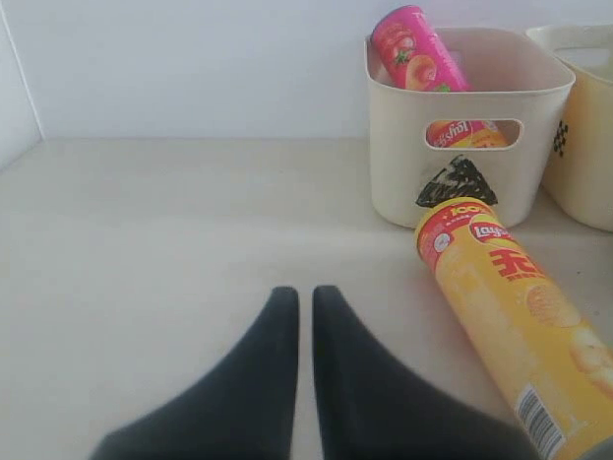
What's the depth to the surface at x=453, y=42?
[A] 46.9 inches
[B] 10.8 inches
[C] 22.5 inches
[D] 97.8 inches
C
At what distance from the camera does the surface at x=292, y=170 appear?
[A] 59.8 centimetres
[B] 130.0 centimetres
A
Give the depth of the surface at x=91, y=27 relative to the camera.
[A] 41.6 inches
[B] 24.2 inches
B
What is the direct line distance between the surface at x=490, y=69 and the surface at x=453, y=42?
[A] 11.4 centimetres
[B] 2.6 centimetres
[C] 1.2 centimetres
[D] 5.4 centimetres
D
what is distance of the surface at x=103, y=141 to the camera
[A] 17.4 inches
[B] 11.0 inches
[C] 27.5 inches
C
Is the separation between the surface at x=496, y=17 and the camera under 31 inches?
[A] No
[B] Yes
B
